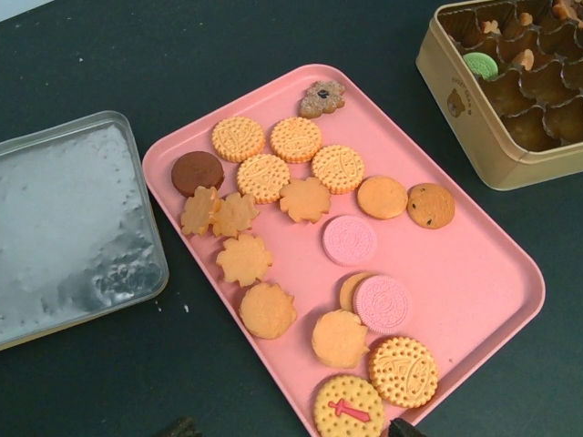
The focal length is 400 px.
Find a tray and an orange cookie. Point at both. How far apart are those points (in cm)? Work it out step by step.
Tray: pixel (35, 252), depth ~ 31.8 cm
Orange cookie: pixel (403, 366), depth ~ 27.8 cm
Offset in the image plane ~ 29.6 cm
Depth offset = 31.8 - 27.8 = 4.0 cm
Distance = sqrt(offset in the image plane**2 + depth offset**2) = sqrt(29.6**2 + 4.0**2) = 29.9 cm
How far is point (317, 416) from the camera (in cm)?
26.6
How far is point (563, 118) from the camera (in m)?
0.339
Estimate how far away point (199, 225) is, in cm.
30.6
